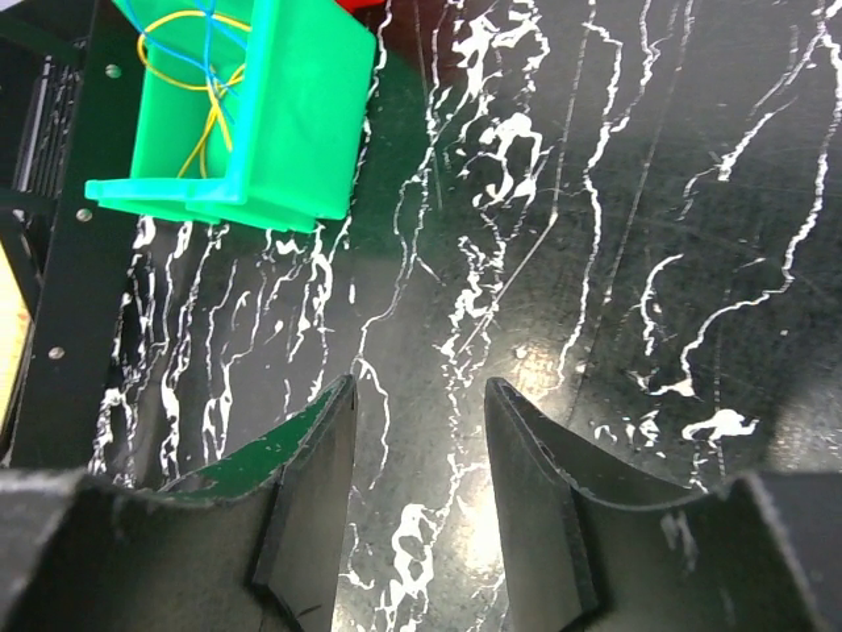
Input: Robot self-check: advance 20 cm in gripper direction; still short of the green bin at (296,108)? Format: JSON
Output: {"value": false}
Input: Is the green bin at (296,108) rightward of where the gripper currently is? Format: JSON
Output: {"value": false}
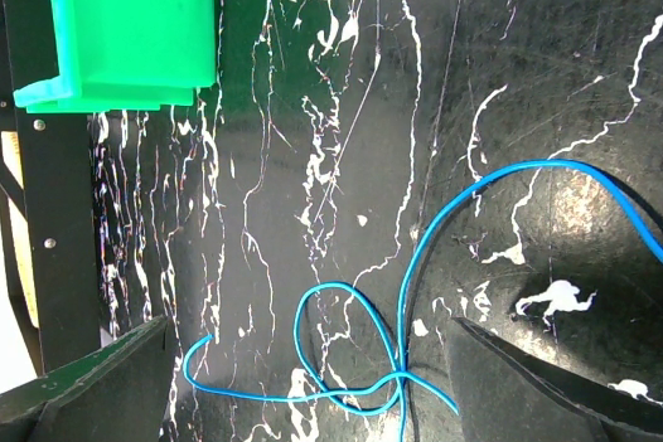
Input: Robot self-check: advance 33 cm in gripper direction; still short of the green bin at (131,17)? Format: JSON
Output: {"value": false}
Input: Is the green bin at (131,17) rightward of where the gripper currently is? Format: JSON
Output: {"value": false}
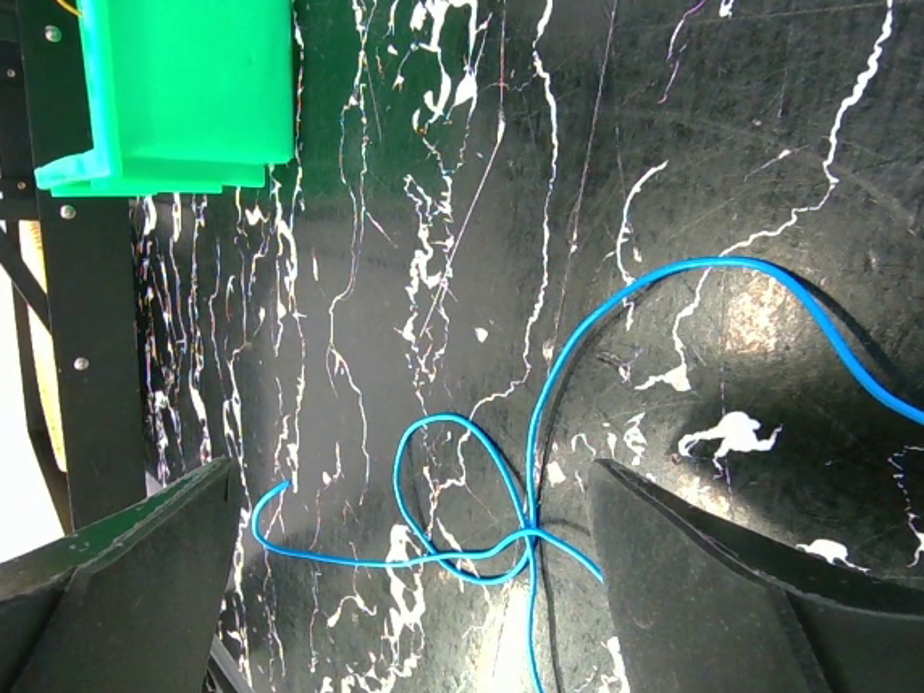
Input: Robot self-check: advance 7.7 cm in gripper direction; still short of the green bin at (189,70)? Format: JSON
Output: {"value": true}
Input: Is the green bin at (189,70) rightward of where the gripper currently is? Format: JSON
Output: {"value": false}
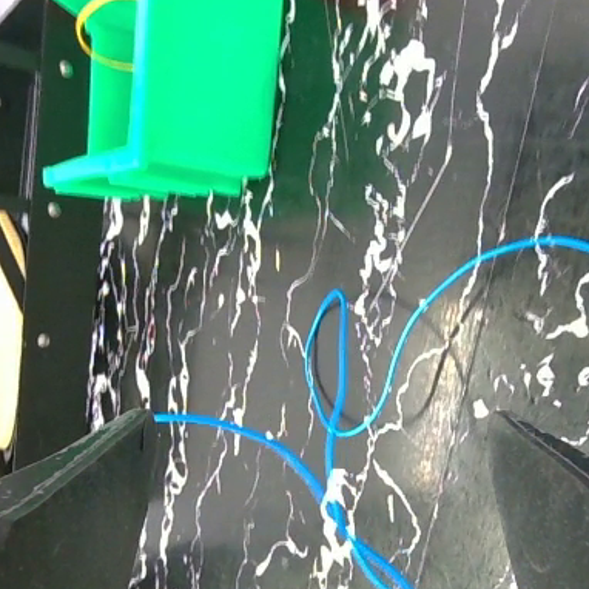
Input: Robot self-check: advance 9.2 cm in gripper direction; still short of the green bin at (178,122)? Format: JSON
Output: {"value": true}
Input: Is the green bin at (178,122) rightward of where the gripper currently is? Format: JSON
Output: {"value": false}
